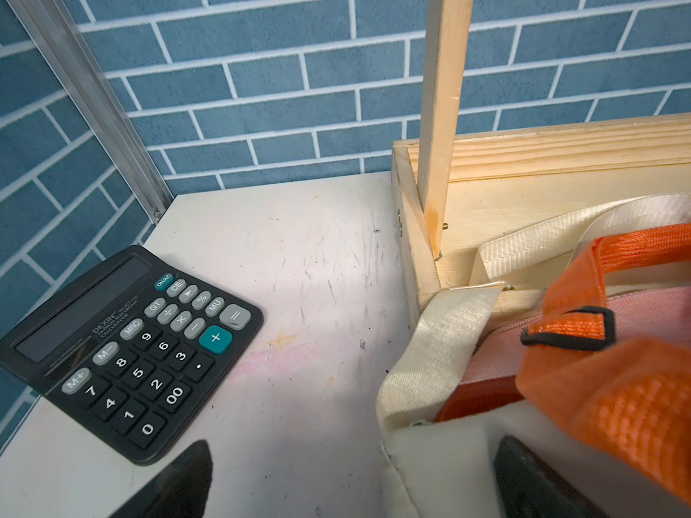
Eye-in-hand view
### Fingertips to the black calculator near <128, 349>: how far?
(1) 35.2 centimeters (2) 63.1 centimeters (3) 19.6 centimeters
3

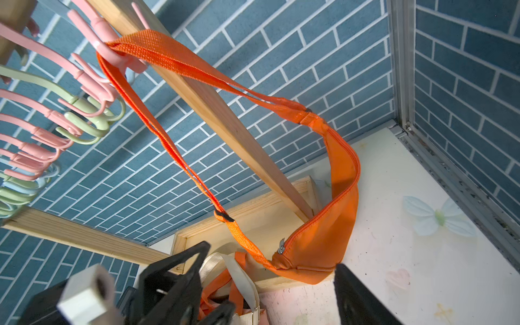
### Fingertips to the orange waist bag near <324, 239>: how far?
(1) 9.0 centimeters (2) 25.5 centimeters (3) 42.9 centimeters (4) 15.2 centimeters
2

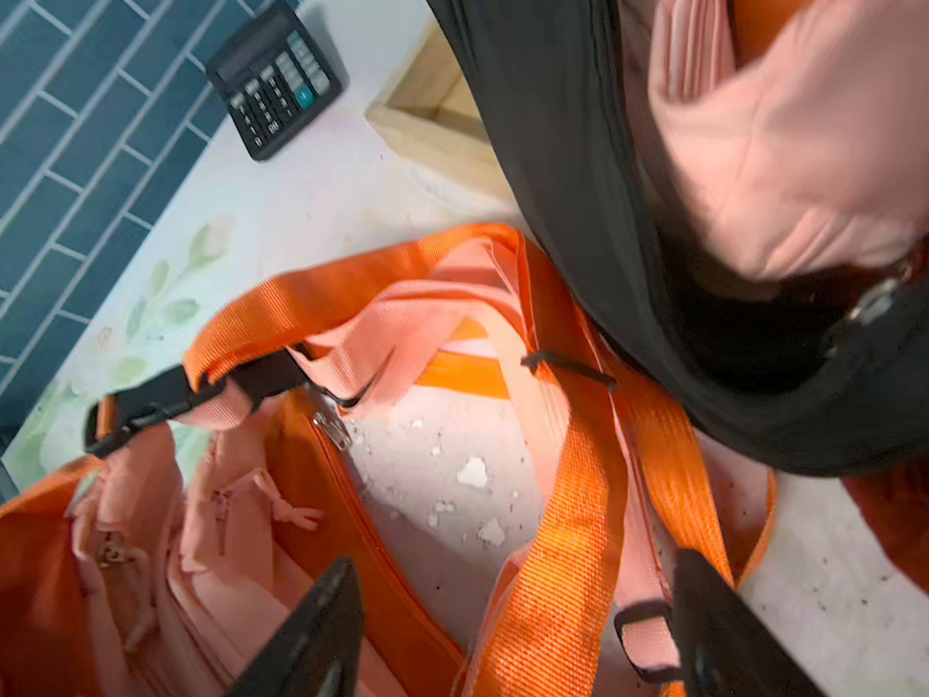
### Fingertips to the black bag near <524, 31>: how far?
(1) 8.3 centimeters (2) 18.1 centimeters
2

